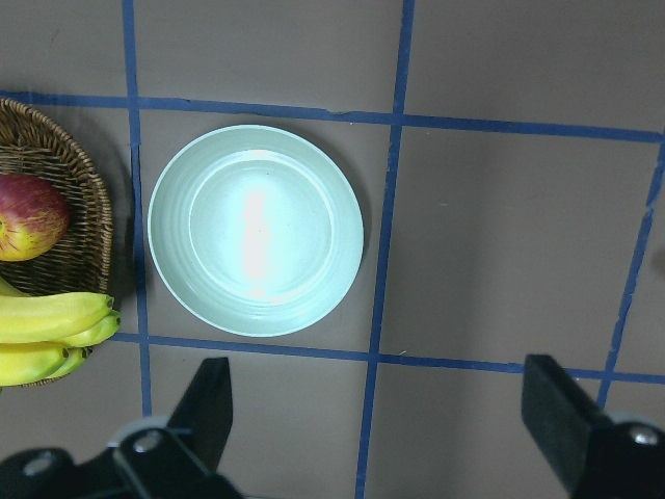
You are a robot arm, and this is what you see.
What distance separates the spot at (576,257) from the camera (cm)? 46.0 cm
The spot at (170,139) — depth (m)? 0.444 m
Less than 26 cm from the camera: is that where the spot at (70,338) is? No
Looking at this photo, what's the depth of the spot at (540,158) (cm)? 43.6 cm
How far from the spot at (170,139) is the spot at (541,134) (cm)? 33.4 cm
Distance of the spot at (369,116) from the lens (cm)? 43.2 cm
